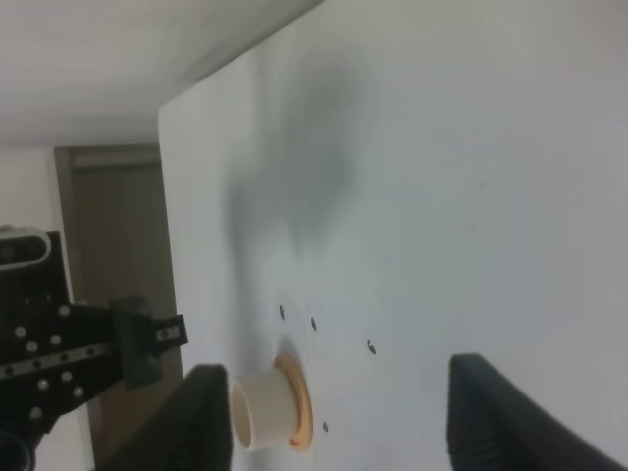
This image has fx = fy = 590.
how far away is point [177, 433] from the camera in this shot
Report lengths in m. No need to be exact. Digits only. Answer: 0.09
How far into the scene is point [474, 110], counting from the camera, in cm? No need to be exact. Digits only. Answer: 25
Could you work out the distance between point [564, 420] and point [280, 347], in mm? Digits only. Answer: 289
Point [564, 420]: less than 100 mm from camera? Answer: No
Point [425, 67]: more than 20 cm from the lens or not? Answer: Yes
